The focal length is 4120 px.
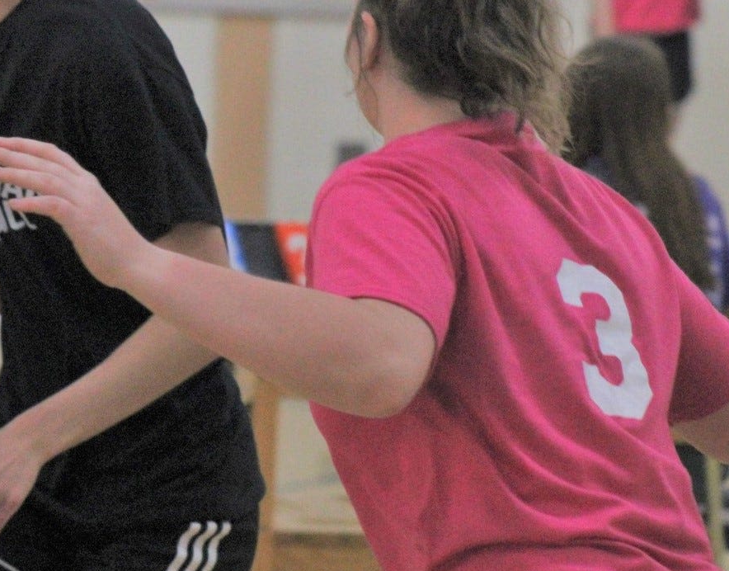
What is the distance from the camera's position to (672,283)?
381 centimetres

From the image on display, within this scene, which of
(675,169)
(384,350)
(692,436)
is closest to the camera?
(384,350)

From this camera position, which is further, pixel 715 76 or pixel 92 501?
pixel 715 76

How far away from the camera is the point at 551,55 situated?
3711 mm

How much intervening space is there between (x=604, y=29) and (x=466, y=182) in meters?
15.2

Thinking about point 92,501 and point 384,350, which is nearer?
point 384,350

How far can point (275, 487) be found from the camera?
8.38m

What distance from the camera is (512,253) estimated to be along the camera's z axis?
349 cm

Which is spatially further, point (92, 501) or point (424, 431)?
point (92, 501)

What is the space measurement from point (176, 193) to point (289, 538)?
3191 mm

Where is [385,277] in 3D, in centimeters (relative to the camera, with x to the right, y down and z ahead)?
(2, -1, 327)

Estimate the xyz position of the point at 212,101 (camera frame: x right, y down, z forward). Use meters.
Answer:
(-0.76, -0.92, 20.58)

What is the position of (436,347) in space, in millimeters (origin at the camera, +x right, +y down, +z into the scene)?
(58, 50, 3331)

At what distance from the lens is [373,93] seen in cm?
375

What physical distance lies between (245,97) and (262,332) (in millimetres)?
17377

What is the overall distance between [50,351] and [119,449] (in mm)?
164

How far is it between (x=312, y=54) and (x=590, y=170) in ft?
41.6

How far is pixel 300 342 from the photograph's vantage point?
3232 millimetres

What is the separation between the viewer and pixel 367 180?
11.2 feet

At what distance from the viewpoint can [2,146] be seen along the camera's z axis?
3.63 metres

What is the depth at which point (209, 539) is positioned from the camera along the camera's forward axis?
4.76 m

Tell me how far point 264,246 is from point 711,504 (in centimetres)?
131

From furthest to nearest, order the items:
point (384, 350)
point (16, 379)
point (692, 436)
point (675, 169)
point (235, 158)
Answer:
1. point (235, 158)
2. point (675, 169)
3. point (16, 379)
4. point (692, 436)
5. point (384, 350)
